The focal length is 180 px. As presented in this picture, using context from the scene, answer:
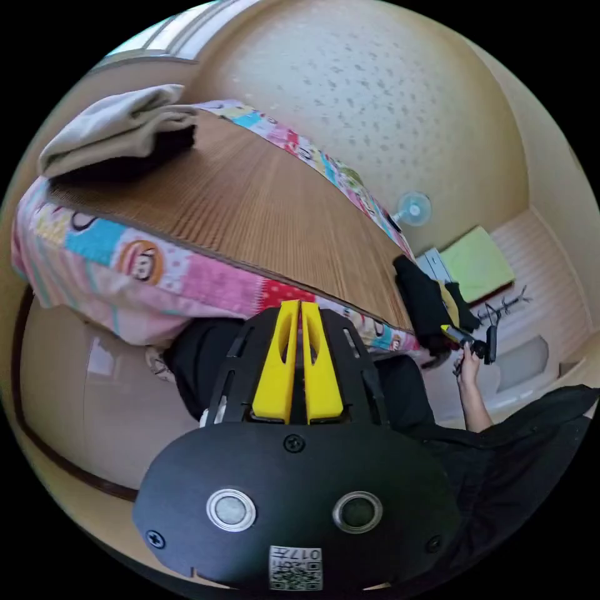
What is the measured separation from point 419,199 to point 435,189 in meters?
0.44

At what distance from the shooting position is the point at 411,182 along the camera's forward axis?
4.218 ft

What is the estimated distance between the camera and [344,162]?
46.84 inches

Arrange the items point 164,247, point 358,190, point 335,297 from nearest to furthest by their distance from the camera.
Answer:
point 164,247, point 335,297, point 358,190

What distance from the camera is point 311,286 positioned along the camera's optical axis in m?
0.34

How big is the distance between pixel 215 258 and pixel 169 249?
0.07 m

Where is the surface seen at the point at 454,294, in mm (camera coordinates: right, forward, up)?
(714, 657, 53)

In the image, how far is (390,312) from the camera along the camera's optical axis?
0.51 metres

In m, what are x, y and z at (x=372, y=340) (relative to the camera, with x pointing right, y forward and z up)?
(0.170, 0.412, -0.087)

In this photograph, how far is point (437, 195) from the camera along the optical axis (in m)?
1.35

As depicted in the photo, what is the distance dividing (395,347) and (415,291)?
0.841 feet

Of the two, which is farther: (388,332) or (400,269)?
(400,269)

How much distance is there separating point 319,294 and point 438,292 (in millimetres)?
583

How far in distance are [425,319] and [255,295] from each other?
608 mm

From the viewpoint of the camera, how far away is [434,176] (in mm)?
1177

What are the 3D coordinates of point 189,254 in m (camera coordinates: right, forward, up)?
(-0.166, 0.217, 0.074)

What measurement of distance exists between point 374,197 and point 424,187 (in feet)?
1.93

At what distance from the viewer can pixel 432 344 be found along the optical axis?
0.59m

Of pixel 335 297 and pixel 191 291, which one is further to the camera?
pixel 335 297

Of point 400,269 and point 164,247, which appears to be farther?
point 400,269

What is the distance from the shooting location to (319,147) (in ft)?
3.56

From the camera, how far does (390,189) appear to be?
138.3 cm

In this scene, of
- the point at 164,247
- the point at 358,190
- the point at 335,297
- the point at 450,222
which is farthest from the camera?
the point at 450,222
